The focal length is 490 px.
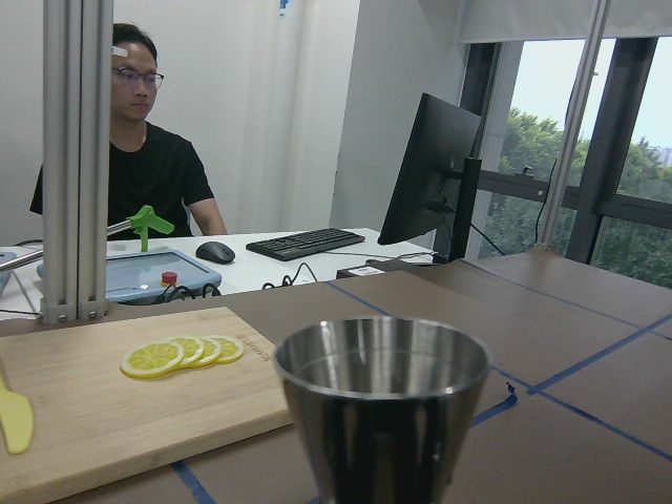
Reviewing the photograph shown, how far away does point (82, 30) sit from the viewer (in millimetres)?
500

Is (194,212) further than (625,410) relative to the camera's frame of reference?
Yes

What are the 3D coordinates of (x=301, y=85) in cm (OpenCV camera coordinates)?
(-18.4, -89.7, 258.9)

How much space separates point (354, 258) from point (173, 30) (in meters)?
1.75

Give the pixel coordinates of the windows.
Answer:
(630, 138)

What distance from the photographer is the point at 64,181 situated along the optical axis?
20.59 inches

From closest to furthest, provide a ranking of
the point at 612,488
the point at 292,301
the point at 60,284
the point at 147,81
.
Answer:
the point at 612,488
the point at 60,284
the point at 292,301
the point at 147,81

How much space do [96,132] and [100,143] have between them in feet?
0.04

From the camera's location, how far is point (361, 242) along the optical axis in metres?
1.65

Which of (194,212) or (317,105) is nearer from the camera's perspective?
(194,212)

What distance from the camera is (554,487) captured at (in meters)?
0.41

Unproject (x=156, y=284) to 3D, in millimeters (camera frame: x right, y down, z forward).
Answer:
(-347, 57, 943)

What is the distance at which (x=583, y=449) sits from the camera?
1.536ft

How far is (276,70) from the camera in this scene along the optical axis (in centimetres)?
256.6

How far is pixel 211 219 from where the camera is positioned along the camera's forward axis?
160.0 centimetres

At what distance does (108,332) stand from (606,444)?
527mm

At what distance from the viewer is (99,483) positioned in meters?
0.34

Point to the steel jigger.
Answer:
(383,379)

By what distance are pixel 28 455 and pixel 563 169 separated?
1.31 metres
